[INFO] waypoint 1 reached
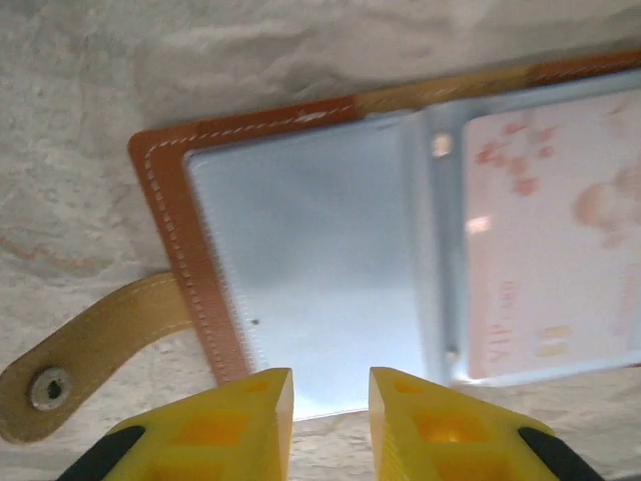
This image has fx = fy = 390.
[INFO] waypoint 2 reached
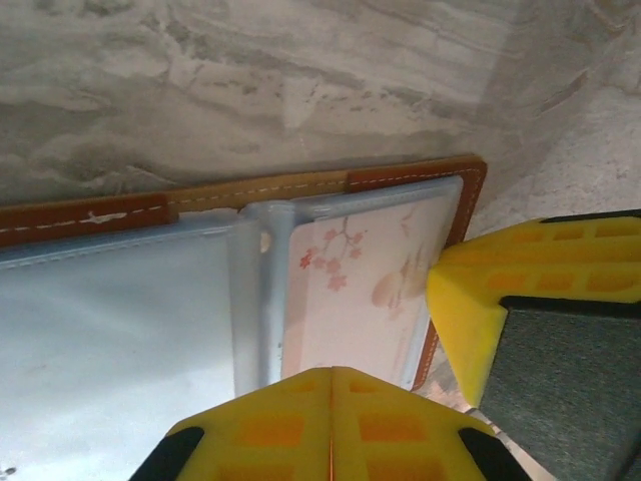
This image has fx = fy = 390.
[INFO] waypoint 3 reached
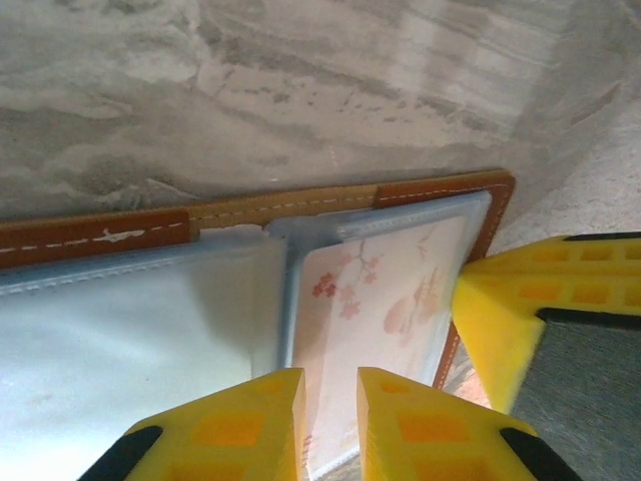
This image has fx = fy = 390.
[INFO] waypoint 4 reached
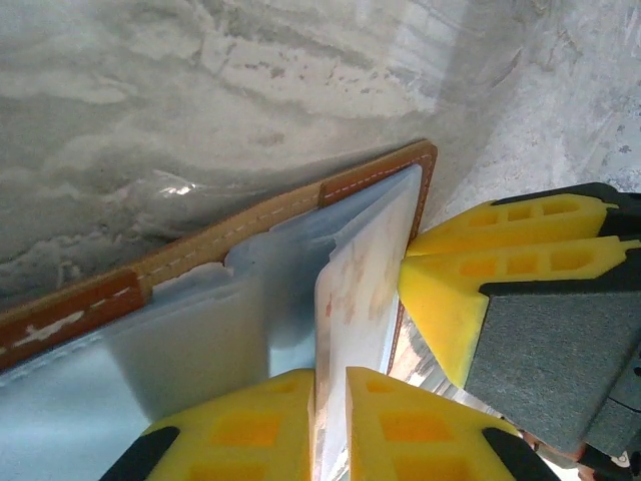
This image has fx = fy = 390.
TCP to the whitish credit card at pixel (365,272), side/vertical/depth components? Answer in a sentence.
In gripper coordinates, the offset from the fingertips to the whitish credit card at pixel (365,272) is 0.4 inches right, 0.8 inches up and 0.9 inches forward.
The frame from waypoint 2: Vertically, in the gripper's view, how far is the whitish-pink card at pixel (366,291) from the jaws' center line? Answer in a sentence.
In the gripper frame, the vertical correction needed to align with the whitish-pink card at pixel (366,291) is 0.3 inches up.
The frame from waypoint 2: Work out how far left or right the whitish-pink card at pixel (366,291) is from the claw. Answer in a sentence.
The lateral move that lines the hand up with the whitish-pink card at pixel (366,291) is 0.4 inches right.
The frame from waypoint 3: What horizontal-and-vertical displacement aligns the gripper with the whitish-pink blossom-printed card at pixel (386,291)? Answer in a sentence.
In the plane at right angles to the fingers, the tool must move to align with the whitish-pink blossom-printed card at pixel (386,291) by 0.6 inches right and 0.5 inches up.
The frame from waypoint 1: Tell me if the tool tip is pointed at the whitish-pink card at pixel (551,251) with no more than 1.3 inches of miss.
no
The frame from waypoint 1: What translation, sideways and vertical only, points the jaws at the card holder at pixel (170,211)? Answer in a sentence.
Along its own axes, the gripper should go toward the card holder at pixel (170,211) by 1.8 inches left and 1.3 inches up.
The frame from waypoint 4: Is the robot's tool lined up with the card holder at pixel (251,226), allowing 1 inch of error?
no
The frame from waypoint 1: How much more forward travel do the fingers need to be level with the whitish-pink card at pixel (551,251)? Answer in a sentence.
The whitish-pink card at pixel (551,251) lies ahead of the gripper tips, along the gripper axis, by 1.2 inches.
